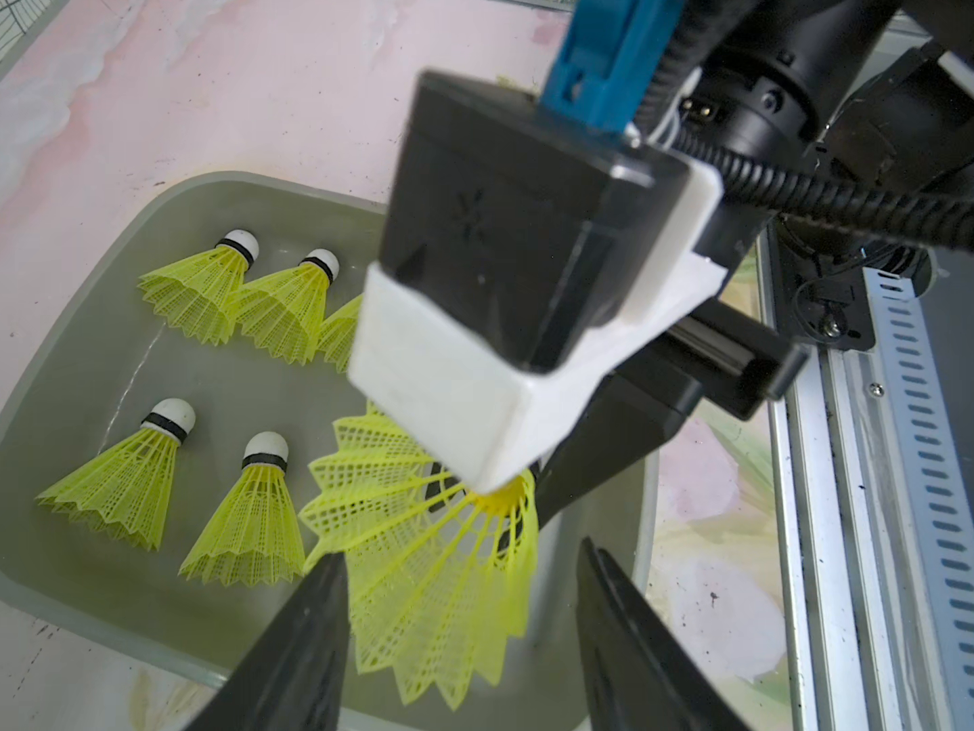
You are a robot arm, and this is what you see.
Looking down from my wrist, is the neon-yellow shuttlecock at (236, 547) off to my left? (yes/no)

Yes

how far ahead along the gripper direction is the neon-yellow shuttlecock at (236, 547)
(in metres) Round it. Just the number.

0.10

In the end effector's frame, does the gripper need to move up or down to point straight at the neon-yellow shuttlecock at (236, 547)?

down

